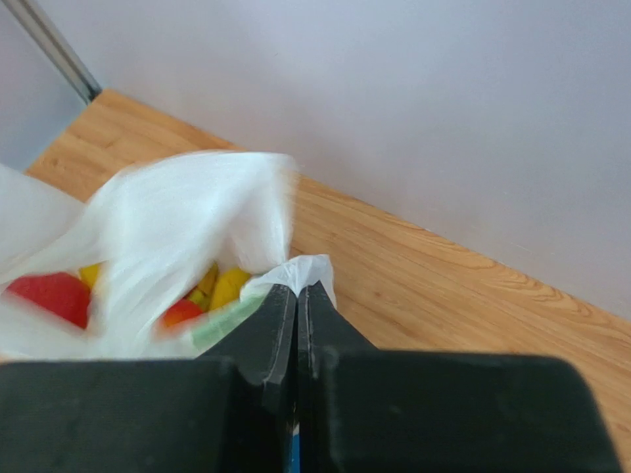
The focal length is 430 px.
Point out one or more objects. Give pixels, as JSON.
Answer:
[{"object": "bag", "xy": [178, 217]}]

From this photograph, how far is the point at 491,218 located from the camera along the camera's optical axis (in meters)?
0.417

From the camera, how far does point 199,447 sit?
30 millimetres

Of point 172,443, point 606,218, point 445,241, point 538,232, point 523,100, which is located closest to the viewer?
point 172,443

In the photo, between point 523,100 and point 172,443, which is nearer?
point 172,443

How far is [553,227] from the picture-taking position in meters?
0.378

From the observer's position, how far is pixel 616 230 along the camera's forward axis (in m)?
0.338

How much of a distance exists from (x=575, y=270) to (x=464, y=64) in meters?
0.241

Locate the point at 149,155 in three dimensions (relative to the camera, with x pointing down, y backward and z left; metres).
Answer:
(-0.119, -0.611, 0.244)

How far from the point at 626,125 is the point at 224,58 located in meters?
0.355

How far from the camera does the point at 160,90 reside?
585 mm

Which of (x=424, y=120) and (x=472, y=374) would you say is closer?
(x=472, y=374)

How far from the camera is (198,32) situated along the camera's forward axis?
0.426 m

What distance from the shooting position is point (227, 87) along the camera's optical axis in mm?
483

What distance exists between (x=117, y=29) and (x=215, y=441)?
0.600 meters

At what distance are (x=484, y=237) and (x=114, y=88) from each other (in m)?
0.604

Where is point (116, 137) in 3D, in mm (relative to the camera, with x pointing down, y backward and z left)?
(-152, -634, 306)

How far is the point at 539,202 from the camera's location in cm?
36.1
